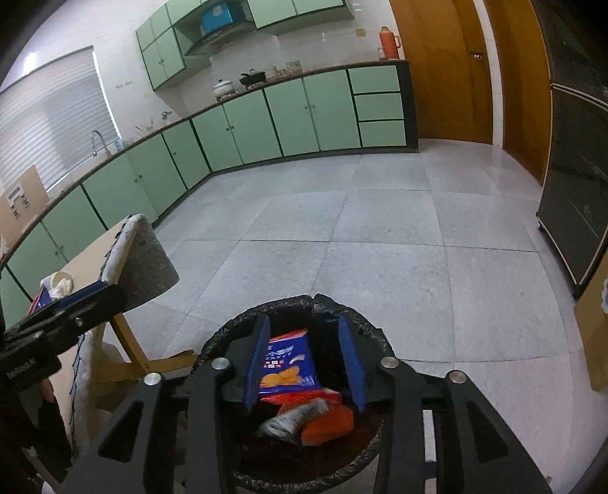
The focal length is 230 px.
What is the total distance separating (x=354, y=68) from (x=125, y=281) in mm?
1914

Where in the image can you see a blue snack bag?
(284, 364)

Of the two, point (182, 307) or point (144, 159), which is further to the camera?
point (144, 159)

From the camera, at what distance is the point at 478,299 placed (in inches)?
24.46

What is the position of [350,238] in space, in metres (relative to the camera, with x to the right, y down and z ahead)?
(0.202, -0.090, 1.013)

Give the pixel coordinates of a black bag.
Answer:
(288, 304)

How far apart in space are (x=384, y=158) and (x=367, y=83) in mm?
632

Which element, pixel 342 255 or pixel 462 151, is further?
pixel 462 151

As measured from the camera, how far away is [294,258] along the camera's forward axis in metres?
1.003

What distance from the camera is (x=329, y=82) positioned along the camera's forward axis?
4.718ft

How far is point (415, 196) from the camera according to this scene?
1.150m

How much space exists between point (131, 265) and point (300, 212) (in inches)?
36.85

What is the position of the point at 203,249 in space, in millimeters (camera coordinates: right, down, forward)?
(-581, -53, 1256)

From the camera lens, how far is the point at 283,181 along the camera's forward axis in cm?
171.8

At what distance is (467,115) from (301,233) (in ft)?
7.050

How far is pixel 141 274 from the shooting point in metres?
0.556

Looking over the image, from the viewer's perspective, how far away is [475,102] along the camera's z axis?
1.434 metres

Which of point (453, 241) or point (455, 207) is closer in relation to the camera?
point (453, 241)

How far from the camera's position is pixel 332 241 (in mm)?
1027
